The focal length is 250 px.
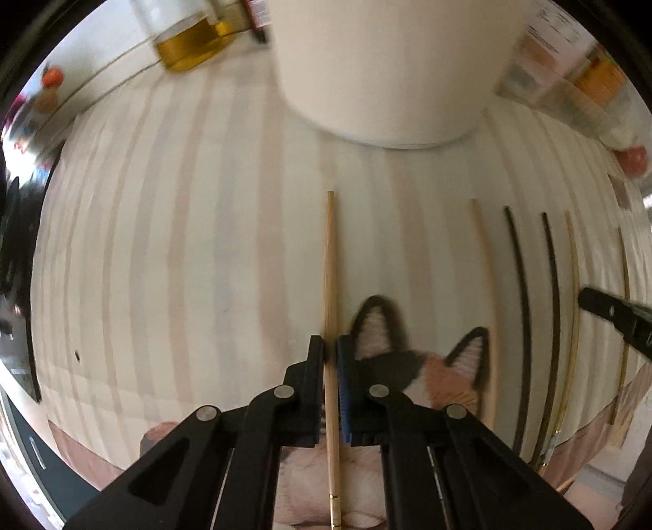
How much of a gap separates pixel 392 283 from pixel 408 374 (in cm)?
5.1

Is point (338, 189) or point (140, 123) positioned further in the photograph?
point (140, 123)

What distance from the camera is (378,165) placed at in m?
0.146

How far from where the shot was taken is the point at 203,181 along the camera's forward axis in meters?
0.150

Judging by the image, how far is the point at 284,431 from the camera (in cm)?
6.2

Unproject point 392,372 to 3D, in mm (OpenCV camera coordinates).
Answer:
(34, 51, 124)

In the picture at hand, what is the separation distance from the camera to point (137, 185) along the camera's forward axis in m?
0.154

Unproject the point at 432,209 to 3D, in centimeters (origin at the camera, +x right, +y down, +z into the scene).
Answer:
(6.4, -4.2, 14.1)

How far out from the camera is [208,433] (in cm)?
5.3

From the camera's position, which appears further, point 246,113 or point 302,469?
point 246,113

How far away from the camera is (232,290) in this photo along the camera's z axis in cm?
13.9

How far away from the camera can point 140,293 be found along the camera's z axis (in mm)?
142

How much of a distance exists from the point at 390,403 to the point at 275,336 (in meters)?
0.081

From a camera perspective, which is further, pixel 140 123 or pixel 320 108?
pixel 140 123

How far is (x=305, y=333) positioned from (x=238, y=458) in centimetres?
8.9

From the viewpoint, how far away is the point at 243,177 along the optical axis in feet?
0.488

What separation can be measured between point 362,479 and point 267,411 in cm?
10.3
